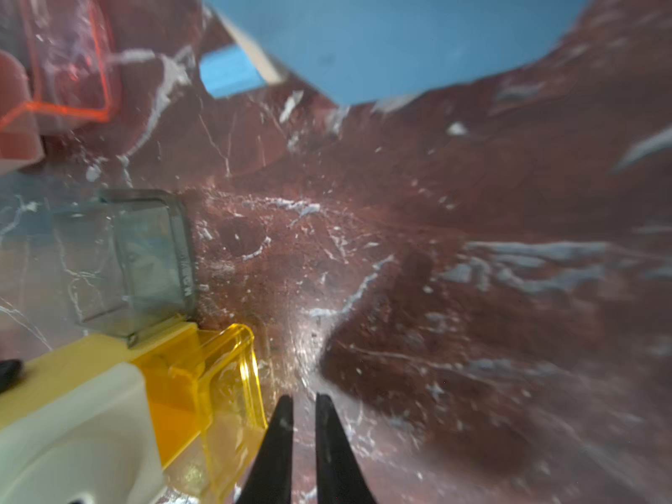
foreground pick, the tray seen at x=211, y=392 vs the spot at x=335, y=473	the spot at x=335, y=473
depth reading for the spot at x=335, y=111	3.5 inches
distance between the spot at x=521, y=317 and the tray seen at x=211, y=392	4.1 inches
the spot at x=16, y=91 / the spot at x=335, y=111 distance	7.1 inches
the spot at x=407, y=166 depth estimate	3.4 inches
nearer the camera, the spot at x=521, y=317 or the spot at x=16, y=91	the spot at x=521, y=317
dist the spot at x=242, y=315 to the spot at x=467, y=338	3.3 inches
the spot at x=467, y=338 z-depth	3.5 inches
